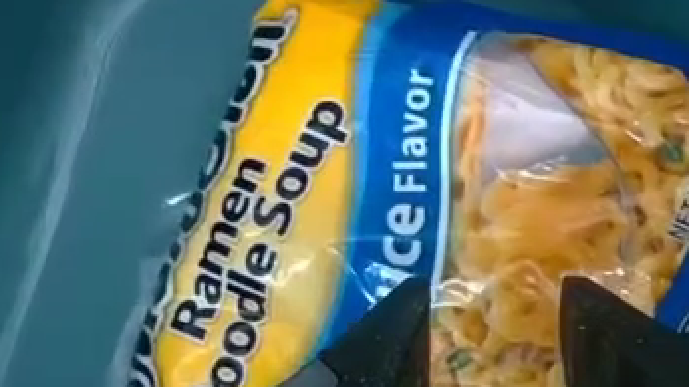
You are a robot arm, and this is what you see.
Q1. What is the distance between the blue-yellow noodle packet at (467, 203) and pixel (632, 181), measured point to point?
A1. Approximately 35 mm

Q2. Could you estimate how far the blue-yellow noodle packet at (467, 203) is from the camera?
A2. Approximately 134 mm

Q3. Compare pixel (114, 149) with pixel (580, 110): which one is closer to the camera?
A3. Pixel (580, 110)

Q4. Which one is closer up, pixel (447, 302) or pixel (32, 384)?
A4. Pixel (447, 302)

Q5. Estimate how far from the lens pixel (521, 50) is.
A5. Approximately 135 mm

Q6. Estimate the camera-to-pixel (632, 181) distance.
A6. Approximately 128 mm

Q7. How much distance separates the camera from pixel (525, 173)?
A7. Approximately 133 mm

